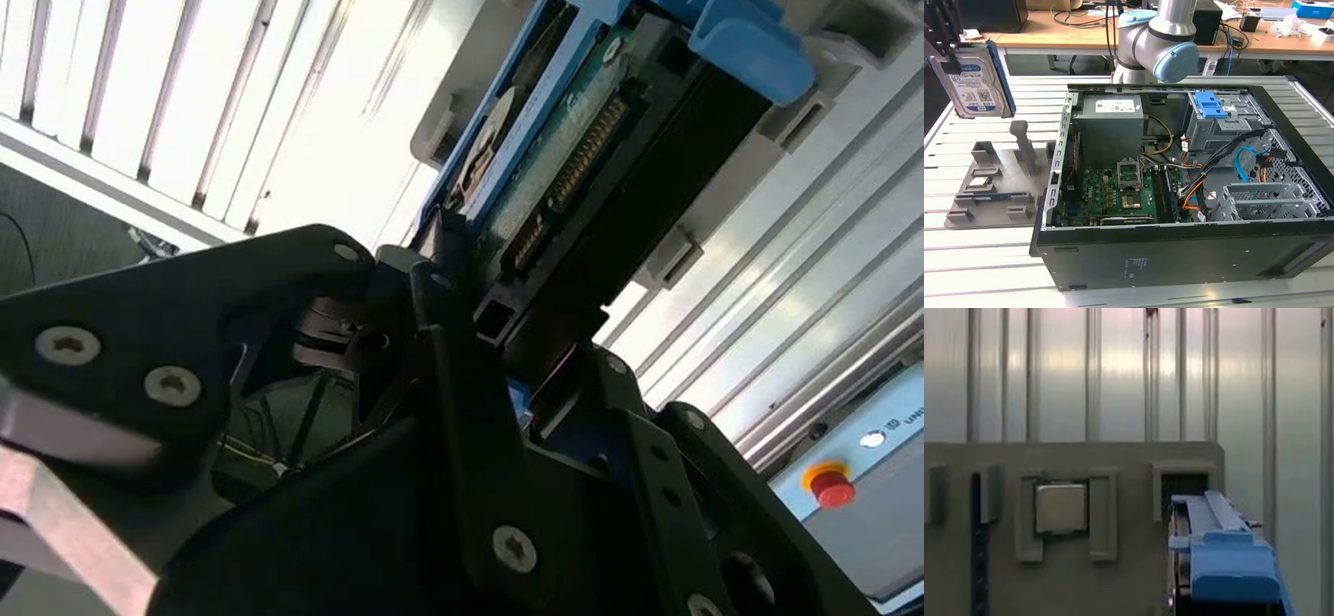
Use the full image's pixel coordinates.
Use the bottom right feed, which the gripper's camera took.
[INFO] object width the small chip seen at x=1062, y=507: 1.3 inches
[INFO] Euclidean distance the small chip seen at x=1062, y=507 to the tray seen at x=949, y=566: 3.4 inches
[INFO] distance camera to the tray seen at x=949, y=566: 15.1 inches
